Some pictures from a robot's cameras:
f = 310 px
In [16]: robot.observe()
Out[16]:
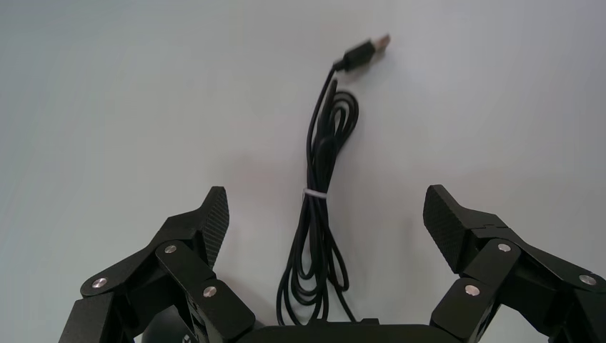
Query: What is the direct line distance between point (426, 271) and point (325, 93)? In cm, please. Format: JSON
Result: {"answer_cm": 11.4}
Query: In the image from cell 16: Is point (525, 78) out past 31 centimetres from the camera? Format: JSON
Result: {"answer": false}
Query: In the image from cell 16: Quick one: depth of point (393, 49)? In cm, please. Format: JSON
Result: {"answer_cm": 18.3}
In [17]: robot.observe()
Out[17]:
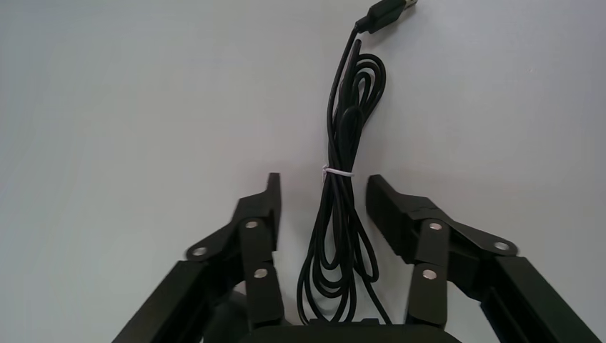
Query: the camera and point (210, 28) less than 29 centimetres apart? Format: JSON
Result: {"answer": true}
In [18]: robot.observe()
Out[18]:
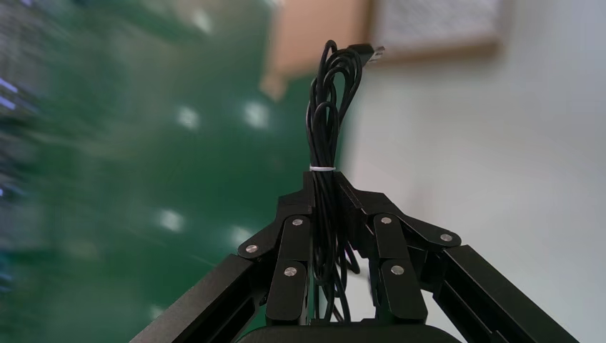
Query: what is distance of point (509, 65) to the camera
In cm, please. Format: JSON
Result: {"answer_cm": 39.7}
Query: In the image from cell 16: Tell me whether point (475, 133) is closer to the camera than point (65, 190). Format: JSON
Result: {"answer": true}
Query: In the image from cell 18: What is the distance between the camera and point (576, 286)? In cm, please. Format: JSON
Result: {"answer_cm": 32.6}
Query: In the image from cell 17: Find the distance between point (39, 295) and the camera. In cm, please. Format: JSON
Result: {"answer_cm": 20.5}
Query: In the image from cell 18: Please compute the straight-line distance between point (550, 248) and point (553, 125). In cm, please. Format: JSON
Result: {"answer_cm": 14.0}
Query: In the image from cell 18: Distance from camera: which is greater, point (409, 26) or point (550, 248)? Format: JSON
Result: {"answer": "point (409, 26)"}
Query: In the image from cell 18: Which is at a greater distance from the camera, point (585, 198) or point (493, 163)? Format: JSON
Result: {"answer": "point (493, 163)"}
